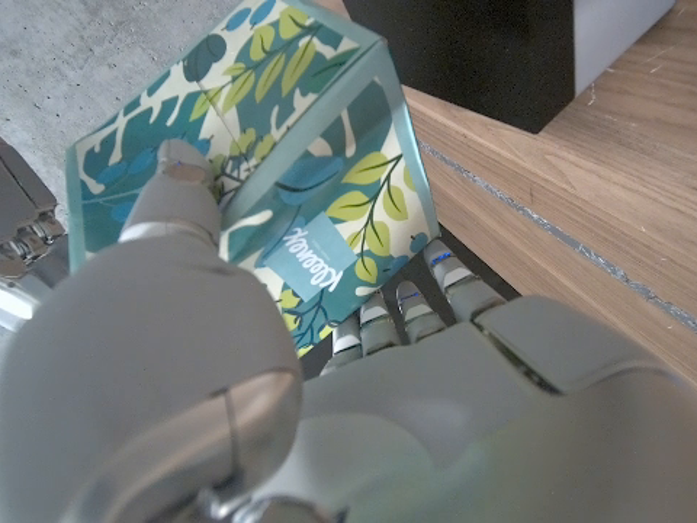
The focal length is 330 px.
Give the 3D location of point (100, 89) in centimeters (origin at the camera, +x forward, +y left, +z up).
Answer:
(81.2, 56.9, 36.6)

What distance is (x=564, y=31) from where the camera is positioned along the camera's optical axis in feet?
0.387

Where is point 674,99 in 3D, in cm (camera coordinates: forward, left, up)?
(15.9, -17.2, 7.8)

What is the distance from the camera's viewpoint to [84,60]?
0.775 m

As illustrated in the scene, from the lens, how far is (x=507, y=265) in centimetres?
54.3

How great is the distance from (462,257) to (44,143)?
0.998 m

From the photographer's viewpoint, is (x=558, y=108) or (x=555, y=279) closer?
(x=558, y=108)

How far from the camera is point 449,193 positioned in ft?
1.862

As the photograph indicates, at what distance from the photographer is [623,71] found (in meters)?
0.174

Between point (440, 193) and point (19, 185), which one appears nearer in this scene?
point (19, 185)

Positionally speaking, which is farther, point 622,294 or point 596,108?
point 622,294

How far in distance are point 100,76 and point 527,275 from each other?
988 millimetres

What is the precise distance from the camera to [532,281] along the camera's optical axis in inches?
19.26

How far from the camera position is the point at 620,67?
0.571ft

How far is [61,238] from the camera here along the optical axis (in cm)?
25.4

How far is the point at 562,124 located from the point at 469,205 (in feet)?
0.916

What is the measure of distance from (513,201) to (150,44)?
34.20 inches
